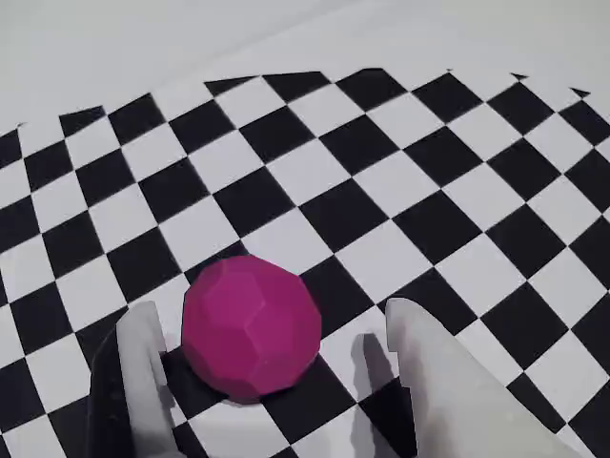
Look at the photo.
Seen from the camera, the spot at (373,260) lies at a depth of 14.8 cm.
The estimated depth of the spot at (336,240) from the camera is 15.2 cm.
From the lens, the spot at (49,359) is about 12.7 cm away.
